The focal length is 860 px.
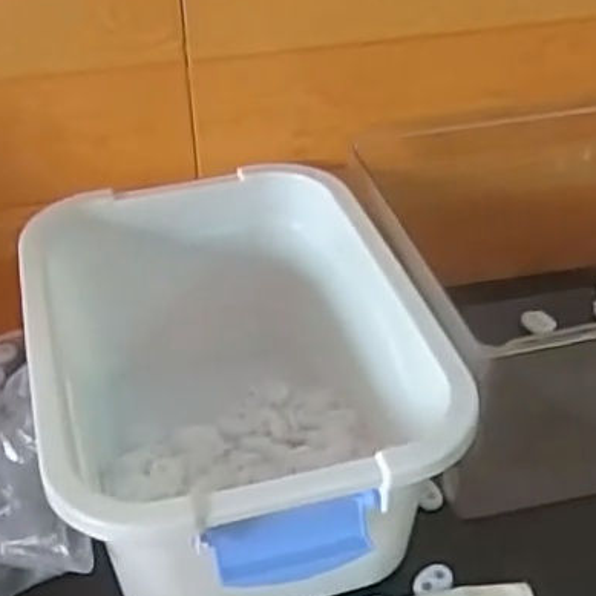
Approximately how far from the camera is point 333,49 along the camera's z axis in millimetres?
514

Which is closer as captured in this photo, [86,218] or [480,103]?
[86,218]

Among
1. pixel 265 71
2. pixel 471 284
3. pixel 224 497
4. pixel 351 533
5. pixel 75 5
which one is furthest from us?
pixel 471 284

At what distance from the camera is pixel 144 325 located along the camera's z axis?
0.527 meters

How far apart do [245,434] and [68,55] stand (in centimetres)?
24.0

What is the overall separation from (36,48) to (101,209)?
0.096 meters

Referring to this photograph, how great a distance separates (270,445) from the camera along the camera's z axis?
1.637ft

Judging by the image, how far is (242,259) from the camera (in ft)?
1.778

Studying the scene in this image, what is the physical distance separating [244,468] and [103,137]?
0.218 meters

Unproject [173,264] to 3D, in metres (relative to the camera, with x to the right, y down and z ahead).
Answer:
(-0.077, -0.021, 0.531)

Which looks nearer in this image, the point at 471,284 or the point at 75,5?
the point at 75,5

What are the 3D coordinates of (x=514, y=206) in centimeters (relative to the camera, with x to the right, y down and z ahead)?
(14.7, -6.2, 59.2)

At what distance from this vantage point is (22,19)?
0.464 meters

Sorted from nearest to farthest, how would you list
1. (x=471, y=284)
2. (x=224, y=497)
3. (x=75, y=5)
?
1. (x=224, y=497)
2. (x=75, y=5)
3. (x=471, y=284)

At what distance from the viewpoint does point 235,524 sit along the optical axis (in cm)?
35.1

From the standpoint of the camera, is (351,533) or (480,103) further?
(480,103)

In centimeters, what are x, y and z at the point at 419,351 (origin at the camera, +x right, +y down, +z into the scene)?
(5.8, 2.6, 41.2)

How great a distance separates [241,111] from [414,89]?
109mm

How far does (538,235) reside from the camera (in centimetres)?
61.4

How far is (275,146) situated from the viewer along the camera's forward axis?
54.7 cm

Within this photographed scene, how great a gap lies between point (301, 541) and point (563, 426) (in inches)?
9.15

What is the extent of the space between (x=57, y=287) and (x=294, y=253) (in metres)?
0.148

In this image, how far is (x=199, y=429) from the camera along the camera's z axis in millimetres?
510
